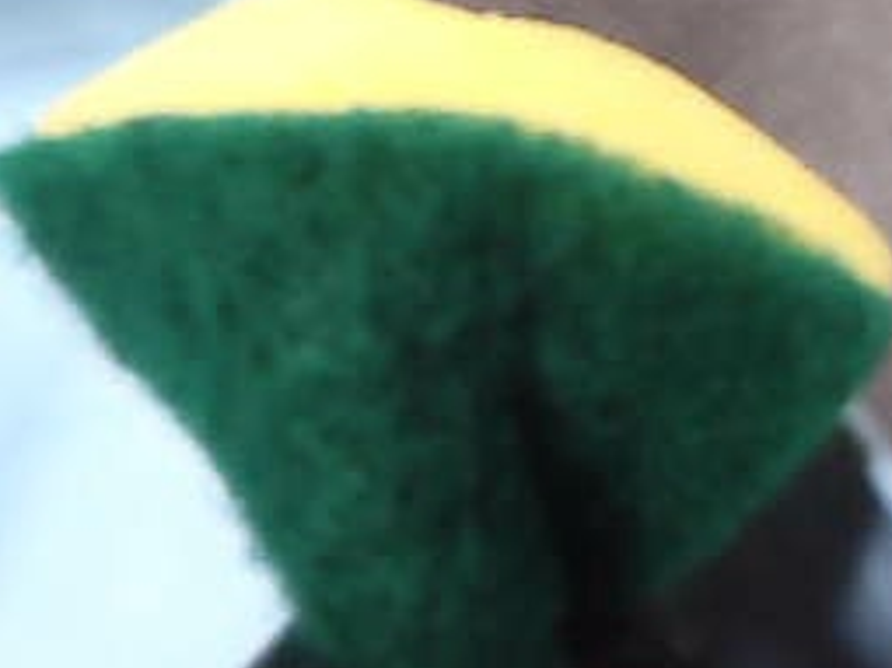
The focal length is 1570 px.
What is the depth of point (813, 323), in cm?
10.7
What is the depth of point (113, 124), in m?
0.095
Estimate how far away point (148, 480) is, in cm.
22.7
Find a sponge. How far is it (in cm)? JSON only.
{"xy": [498, 316], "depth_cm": 9.7}
